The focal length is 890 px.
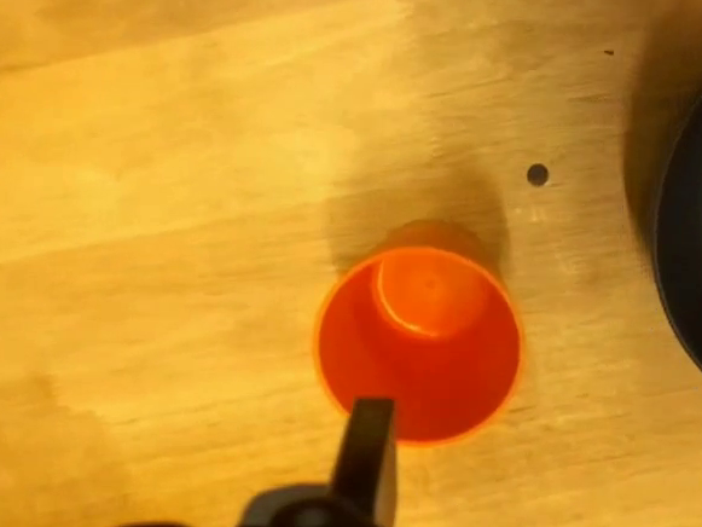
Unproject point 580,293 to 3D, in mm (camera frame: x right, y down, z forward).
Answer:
(102, 13, 386)

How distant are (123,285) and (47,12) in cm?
11.7

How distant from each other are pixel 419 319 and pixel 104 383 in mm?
153

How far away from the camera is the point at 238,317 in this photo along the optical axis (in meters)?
0.414

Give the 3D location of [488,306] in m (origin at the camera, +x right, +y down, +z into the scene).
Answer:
(0.061, 0.019, 0.387)

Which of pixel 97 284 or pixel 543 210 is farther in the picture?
pixel 97 284

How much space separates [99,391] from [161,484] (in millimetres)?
55

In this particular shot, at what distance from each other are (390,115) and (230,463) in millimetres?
185

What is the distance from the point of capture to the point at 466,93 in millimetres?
372

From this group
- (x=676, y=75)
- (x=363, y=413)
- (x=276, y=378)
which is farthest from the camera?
(x=276, y=378)

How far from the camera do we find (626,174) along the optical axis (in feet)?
1.214

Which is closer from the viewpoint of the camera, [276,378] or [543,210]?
[543,210]

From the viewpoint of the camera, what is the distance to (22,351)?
1.428 ft

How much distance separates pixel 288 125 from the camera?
0.387 metres

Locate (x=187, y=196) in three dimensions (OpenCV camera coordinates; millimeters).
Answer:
(-69, -28, 402)

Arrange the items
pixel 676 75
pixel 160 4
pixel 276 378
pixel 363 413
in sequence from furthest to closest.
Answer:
pixel 276 378 > pixel 160 4 > pixel 676 75 > pixel 363 413

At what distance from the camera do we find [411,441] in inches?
13.67

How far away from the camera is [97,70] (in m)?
0.393

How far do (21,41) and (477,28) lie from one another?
188 mm

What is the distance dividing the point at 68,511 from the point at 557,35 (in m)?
0.327

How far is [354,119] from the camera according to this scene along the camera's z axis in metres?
0.381

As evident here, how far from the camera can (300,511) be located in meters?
0.114

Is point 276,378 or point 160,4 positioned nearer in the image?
point 160,4
